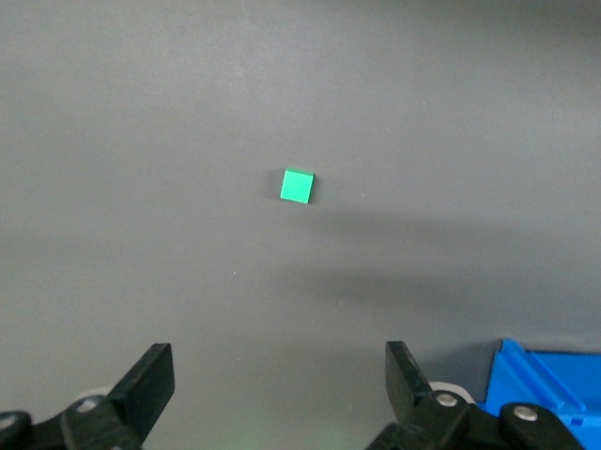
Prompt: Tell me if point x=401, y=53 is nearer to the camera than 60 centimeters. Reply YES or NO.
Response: YES

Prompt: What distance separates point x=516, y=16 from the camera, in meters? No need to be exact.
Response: 0.43 meters

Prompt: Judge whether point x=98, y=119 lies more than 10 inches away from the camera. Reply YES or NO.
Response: YES

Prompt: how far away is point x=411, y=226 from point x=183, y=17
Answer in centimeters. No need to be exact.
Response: 39 centimeters

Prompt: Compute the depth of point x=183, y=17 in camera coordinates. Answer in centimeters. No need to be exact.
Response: 44 centimeters

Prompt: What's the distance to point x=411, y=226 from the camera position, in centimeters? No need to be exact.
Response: 50 centimeters

